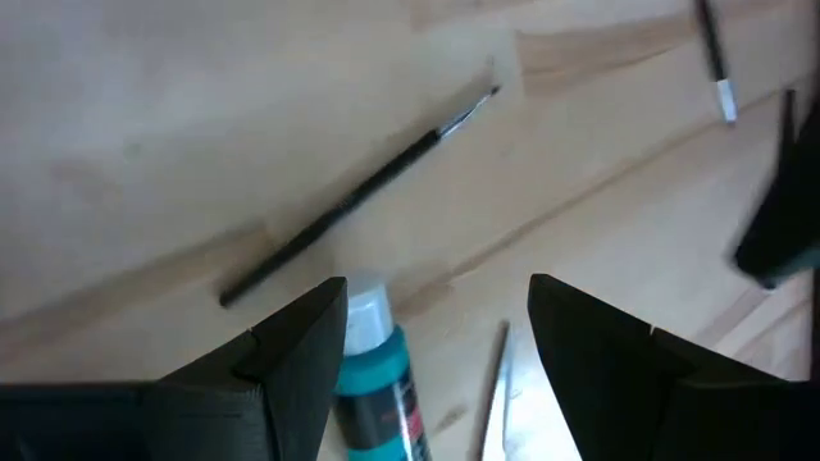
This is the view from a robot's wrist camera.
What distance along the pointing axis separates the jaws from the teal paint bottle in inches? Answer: Roughly 0.6 inches
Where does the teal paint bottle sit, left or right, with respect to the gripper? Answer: Left
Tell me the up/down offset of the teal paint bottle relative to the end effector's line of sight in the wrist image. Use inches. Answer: 2.0 inches down
